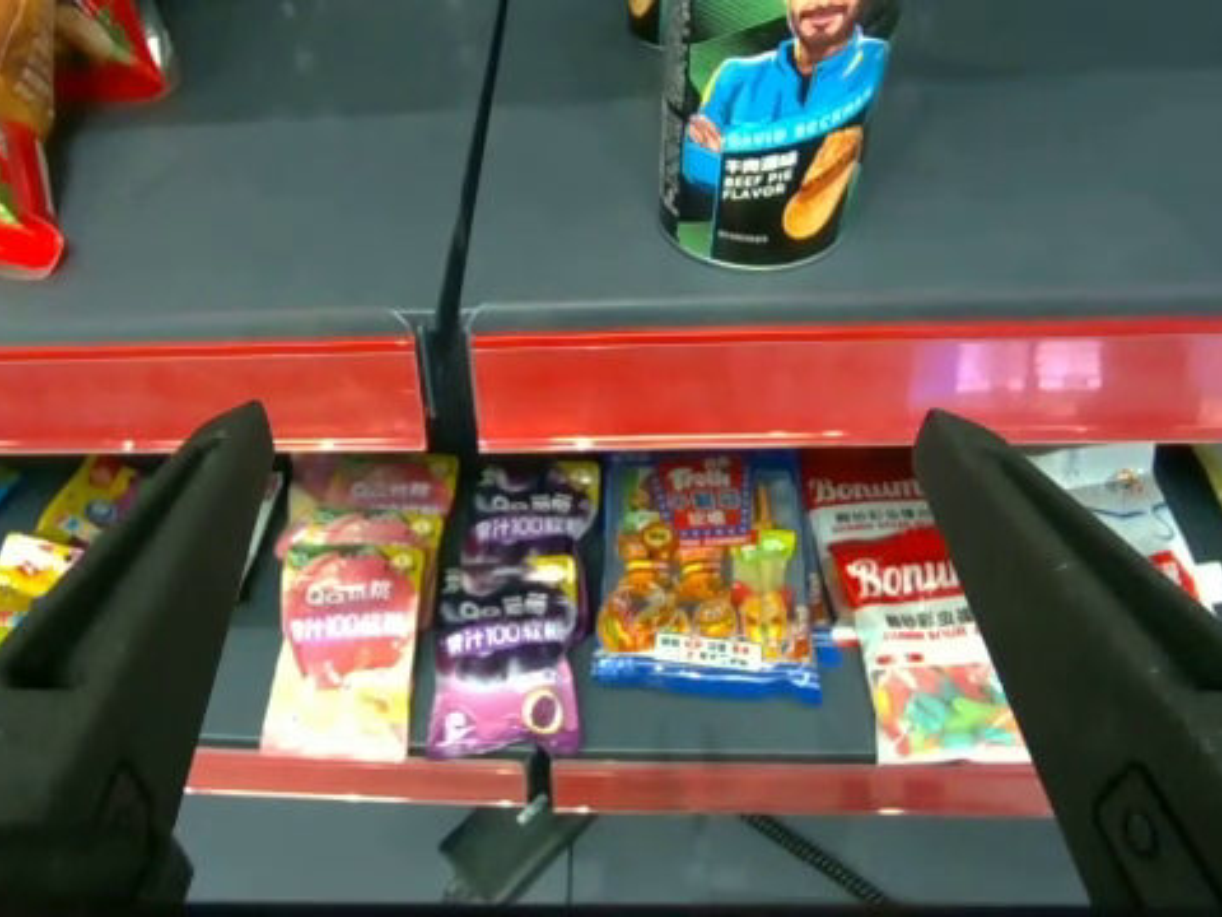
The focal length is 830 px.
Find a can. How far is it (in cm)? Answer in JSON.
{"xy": [777, 62], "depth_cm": 21.6}
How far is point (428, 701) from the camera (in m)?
0.618
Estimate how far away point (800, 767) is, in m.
0.576
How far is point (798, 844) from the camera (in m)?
0.898
